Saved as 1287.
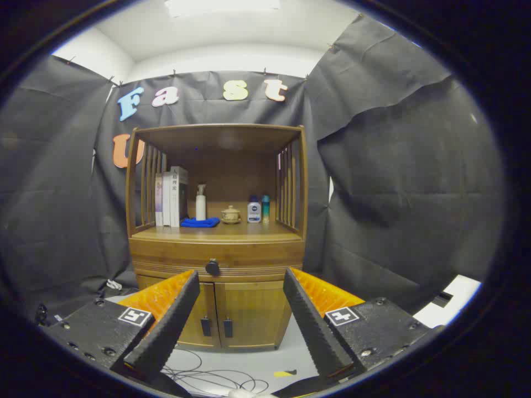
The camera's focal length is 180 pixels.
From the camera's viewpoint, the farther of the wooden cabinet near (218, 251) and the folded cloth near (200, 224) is the folded cloth.
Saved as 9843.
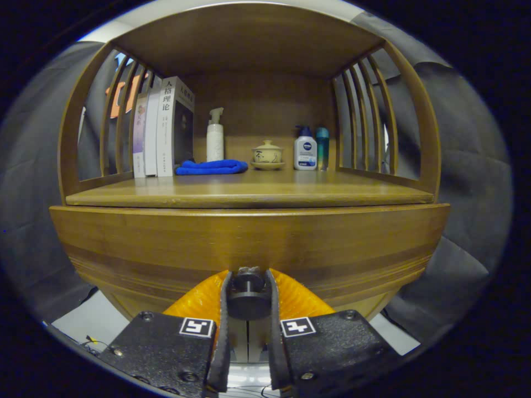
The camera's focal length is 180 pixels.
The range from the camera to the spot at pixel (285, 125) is 462 mm.
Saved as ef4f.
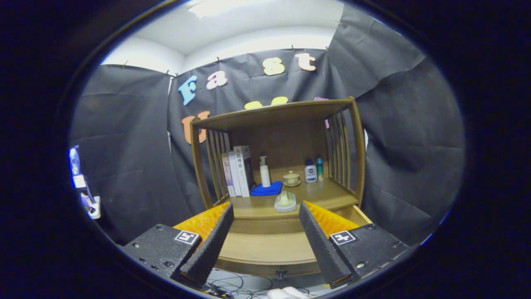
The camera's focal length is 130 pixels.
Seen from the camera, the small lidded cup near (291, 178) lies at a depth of 622 mm.
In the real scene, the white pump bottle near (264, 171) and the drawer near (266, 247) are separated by 427 mm, point to point.
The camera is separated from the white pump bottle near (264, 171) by 673 mm.
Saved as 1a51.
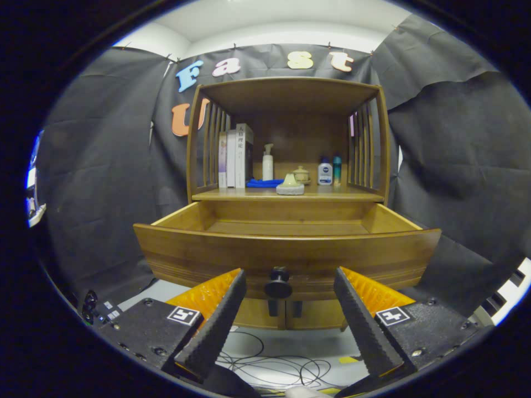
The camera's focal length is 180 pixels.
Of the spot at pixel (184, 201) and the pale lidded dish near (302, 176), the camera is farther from the spot at pixel (184, 201).
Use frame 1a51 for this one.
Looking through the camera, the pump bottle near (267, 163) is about 727 mm away.
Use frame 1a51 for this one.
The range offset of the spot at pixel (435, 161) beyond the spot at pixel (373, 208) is 108 mm.
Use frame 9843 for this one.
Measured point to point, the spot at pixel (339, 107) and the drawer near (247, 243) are 499 mm apart.
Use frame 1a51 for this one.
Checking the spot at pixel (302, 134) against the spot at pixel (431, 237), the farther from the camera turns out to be the spot at pixel (302, 134).
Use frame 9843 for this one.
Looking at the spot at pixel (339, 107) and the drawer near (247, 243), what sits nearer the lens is the drawer near (247, 243).
